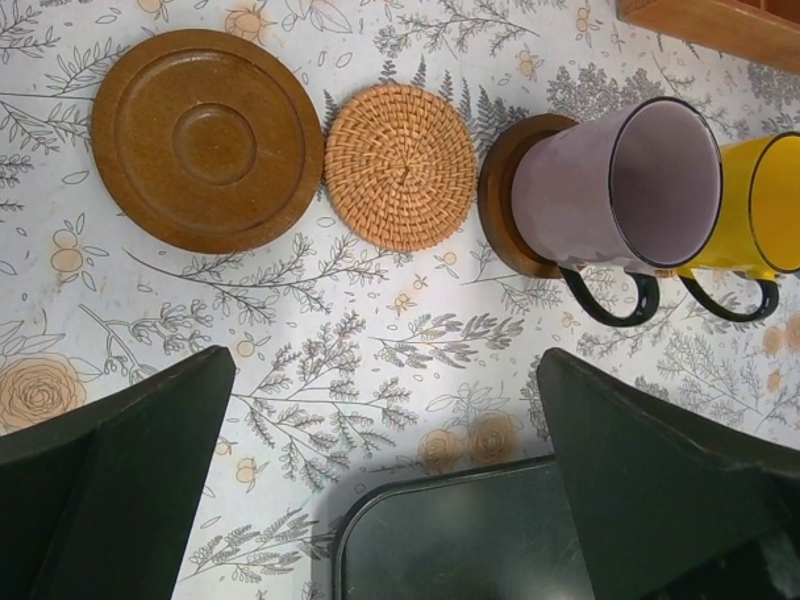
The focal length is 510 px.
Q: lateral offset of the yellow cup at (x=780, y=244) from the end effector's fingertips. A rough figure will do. 27 cm to the right
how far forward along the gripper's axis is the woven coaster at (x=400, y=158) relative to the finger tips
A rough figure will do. ~17 cm
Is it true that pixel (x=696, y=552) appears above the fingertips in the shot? nope
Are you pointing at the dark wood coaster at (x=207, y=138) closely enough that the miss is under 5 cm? nope
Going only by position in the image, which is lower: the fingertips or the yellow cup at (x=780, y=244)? the fingertips
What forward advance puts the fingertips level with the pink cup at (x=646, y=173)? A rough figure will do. ~18 cm
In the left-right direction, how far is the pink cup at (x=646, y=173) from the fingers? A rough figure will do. 16 cm to the right
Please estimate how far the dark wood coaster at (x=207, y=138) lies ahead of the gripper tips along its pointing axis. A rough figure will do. ~14 cm
